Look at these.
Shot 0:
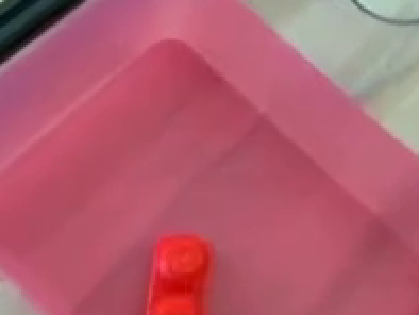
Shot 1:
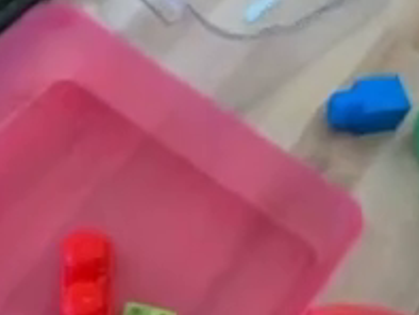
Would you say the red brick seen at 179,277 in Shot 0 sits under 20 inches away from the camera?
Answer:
Yes
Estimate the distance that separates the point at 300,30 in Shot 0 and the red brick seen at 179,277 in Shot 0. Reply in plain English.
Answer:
Around 7.7 inches.
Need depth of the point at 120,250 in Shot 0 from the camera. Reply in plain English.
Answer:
The depth is 15.4 inches.
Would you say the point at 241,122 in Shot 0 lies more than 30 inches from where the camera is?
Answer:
No
